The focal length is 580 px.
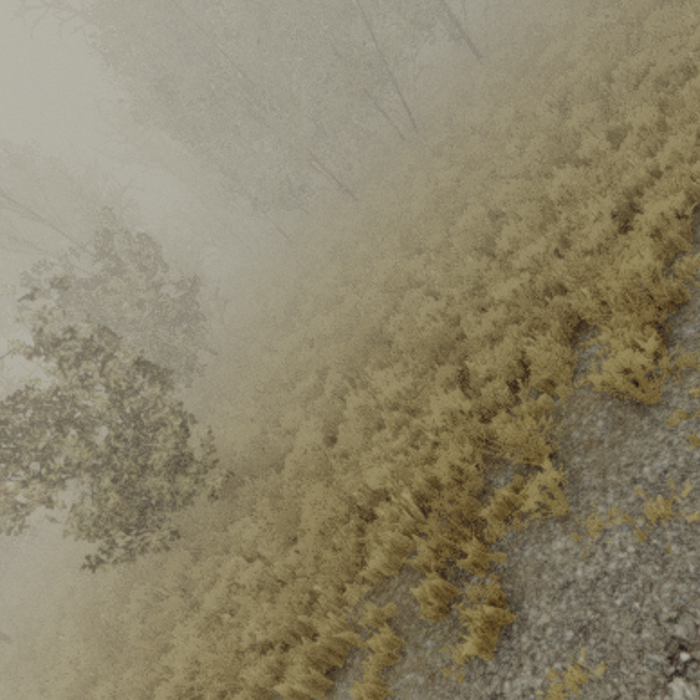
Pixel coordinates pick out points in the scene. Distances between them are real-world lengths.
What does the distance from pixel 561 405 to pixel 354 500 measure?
2921mm

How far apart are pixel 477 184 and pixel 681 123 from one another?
5125mm

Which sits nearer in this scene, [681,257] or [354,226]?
[681,257]

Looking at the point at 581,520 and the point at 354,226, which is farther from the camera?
the point at 354,226

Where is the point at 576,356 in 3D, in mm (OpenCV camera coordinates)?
(2384, 79, 5877)

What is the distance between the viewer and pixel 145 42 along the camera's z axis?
20879 millimetres

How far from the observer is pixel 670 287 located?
213 inches

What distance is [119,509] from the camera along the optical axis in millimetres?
8804

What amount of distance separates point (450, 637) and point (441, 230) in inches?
365

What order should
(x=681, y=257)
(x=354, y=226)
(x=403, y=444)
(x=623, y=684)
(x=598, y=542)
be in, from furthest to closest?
(x=354, y=226) > (x=403, y=444) > (x=681, y=257) > (x=598, y=542) > (x=623, y=684)

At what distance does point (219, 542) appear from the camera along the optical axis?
9.44m

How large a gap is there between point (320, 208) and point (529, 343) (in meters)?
20.4

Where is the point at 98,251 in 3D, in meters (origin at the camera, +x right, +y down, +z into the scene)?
(-7.02, -2.66, 17.56)

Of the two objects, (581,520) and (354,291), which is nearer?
(581,520)

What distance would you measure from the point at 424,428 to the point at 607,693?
4181 millimetres

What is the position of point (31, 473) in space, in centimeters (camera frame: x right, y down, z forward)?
(-455, 183, 862)

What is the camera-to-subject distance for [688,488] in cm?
393

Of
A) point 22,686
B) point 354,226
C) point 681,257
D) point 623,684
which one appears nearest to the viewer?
point 623,684

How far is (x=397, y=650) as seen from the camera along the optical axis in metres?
5.00

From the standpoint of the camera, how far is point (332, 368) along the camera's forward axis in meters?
11.3

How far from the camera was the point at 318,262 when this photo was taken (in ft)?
61.4

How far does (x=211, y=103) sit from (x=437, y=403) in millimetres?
18796

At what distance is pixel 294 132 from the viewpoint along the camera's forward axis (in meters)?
20.8
